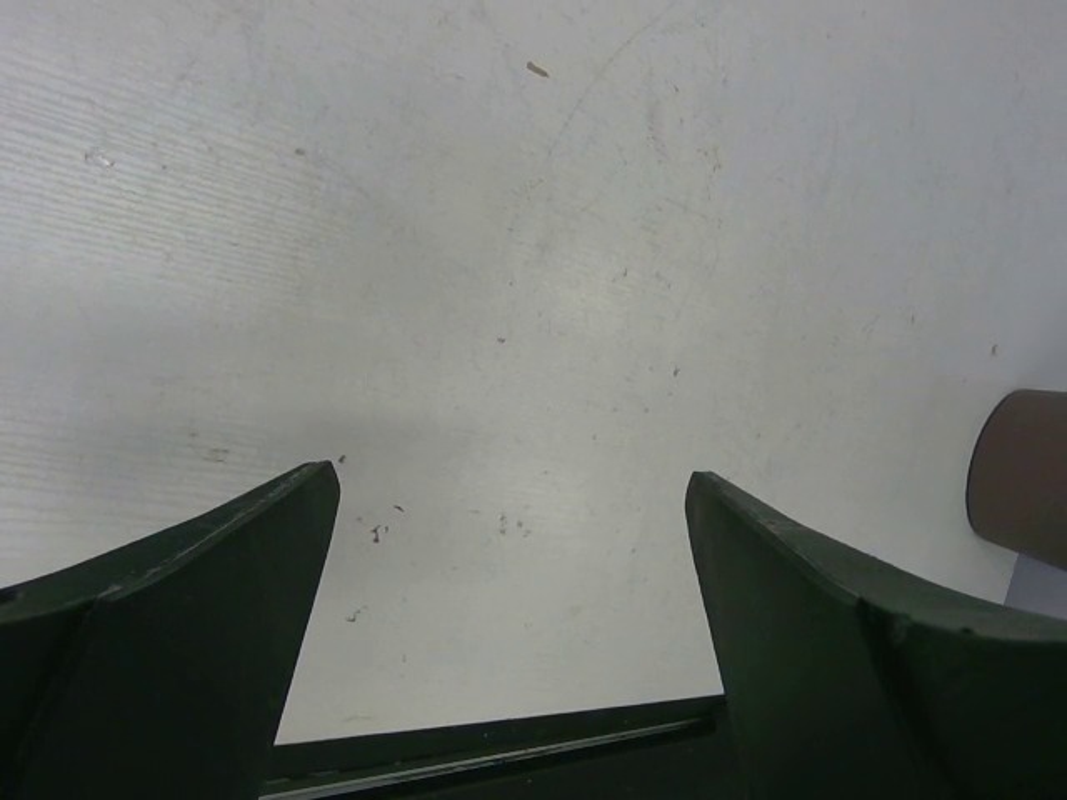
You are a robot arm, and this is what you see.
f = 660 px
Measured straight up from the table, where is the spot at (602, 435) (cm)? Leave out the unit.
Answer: 0.0
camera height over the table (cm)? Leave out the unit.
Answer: 29.3
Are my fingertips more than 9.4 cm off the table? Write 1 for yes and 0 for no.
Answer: 1
